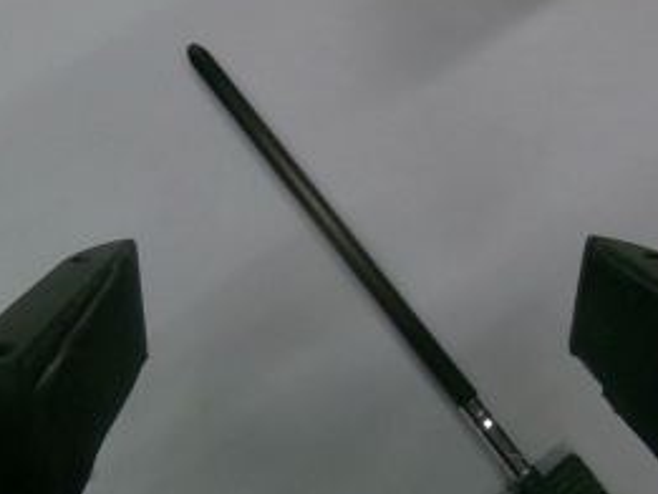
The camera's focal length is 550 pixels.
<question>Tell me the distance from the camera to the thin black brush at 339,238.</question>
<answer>141mm</answer>
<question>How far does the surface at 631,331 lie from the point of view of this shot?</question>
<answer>86mm</answer>
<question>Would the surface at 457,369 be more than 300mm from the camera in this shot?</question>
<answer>no</answer>
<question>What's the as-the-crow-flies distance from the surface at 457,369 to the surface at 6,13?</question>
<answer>155mm</answer>
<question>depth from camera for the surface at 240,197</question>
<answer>142mm</answer>
